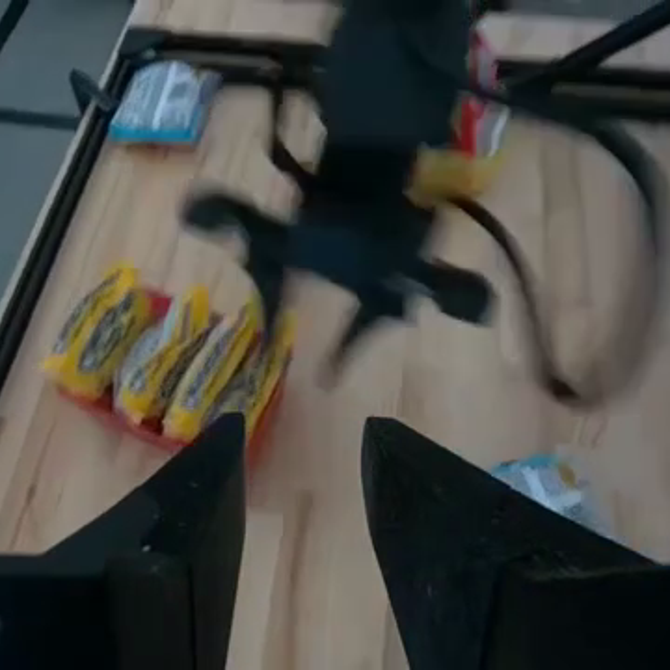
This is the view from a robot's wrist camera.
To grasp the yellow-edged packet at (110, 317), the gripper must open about 0.053m.
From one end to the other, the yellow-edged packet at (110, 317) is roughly 0.113m.
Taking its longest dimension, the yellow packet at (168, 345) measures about 0.125m.
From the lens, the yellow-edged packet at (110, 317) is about 0.491m away.
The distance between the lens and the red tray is 0.507m.
